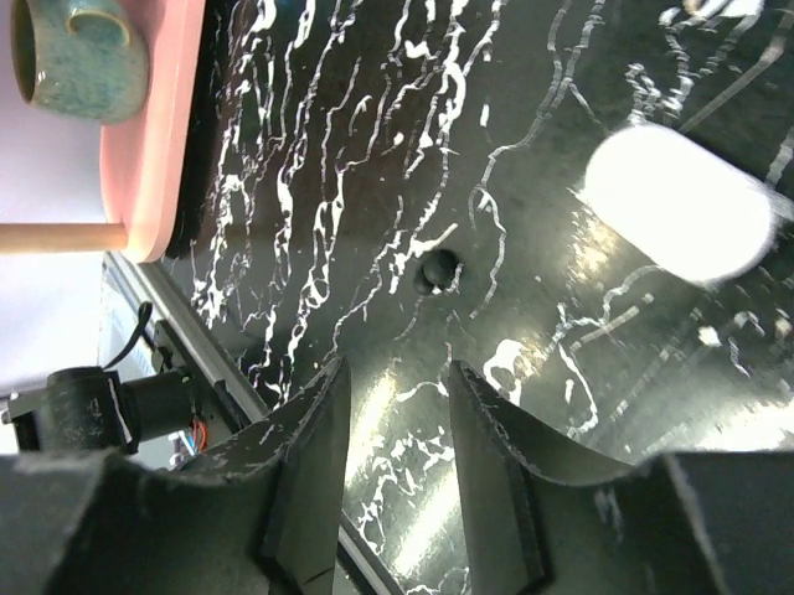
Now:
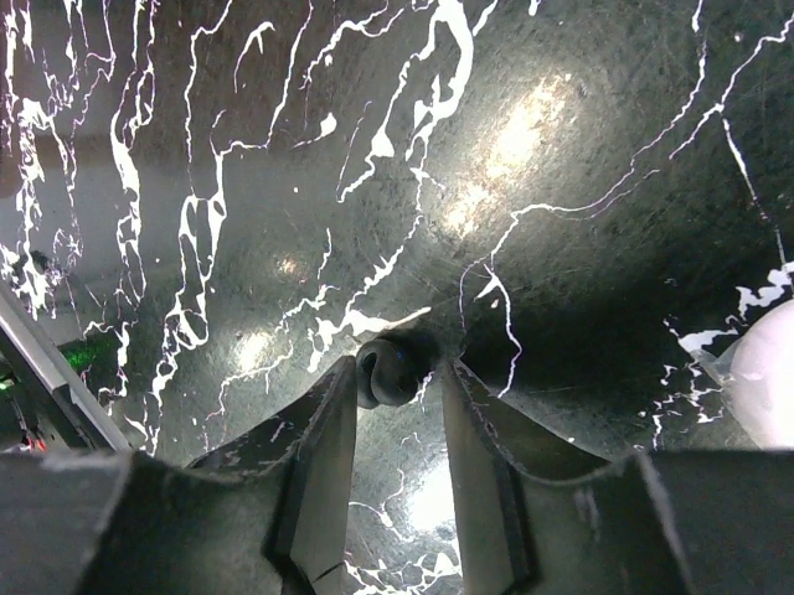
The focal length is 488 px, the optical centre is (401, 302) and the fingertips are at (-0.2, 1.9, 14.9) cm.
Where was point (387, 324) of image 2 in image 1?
[434, 242]
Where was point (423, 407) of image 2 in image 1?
[458, 291]
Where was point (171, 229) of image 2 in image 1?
[310, 228]
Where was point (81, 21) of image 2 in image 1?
[268, 122]
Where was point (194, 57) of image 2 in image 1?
[328, 124]
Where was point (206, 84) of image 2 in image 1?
[335, 135]
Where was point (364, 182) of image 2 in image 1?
[418, 164]
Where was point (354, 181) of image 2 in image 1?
[412, 164]
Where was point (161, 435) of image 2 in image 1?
[291, 388]
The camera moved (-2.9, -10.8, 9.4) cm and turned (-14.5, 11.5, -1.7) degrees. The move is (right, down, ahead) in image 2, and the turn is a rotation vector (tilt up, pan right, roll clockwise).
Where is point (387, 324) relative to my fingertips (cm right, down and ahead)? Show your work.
In image 1: (434, 242)
Lens distortion: small
Without the rotation = (434, 242) rotated by (14.5, -11.5, 1.7) degrees = (338, 108)
Shift in y = 108 − 324 = -216 px
Pixels from centre = 108 − 302 = -194 px
Depth = (focal length × move down − pixels from centre × move ahead) / shift = (488 × (-10.8) − (-194) × 9.4) / (-216) = (-5270.4 − (-1823.6)) / (-216) = -3446.8 / (-216) = 16.0 cm
Right of the camera = (x − centre x) × depth / focal length = (387 − 401) × 16.0 / 488 = -0.5 cm
Down from the camera = (y − centre y) × depth / focal length = (324 − 302) × 16.0 / 488 = 0.7 cm
Offset = (right, down, depth) − fingertips = (-0.5, 0.7, 16.0) − (-0.2, 1.9, 14.9) = (-0.3, -1.2, 1.1) cm
Is that point where the fingertips would close? no
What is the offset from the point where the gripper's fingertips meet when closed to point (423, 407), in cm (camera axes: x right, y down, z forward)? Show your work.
In image 1: (458, 291)
Lens distortion: small
Without the rotation = (458, 291) rotated by (14.5, -11.5, 1.7) degrees = (362, 164)
Shift in y = 164 − 407 = -243 px
Pixels from centre = 164 − 302 = -138 px
Depth = (focal length × move down − pixels from centre × move ahead) / shift = (488 × (-10.8) − (-138) × 9.4) / (-243) = (-5270.4 − (-1297.2)) / (-243) = -3973.2 / (-243) = 16.4 cm
Right of the camera = (x − centre x) × depth / focal length = (423 − 401) × 16.4 / 488 = 0.7 cm
Down from the camera = (y − centre y) × depth / focal length = (407 − 302) × 16.4 / 488 = 3.5 cm
Offset = (right, down, depth) − fingertips = (0.7, 3.5, 16.4) − (-0.2, 1.9, 14.9) = (0.9, 1.6, 1.5) cm
Is that point where the fingertips would close? no
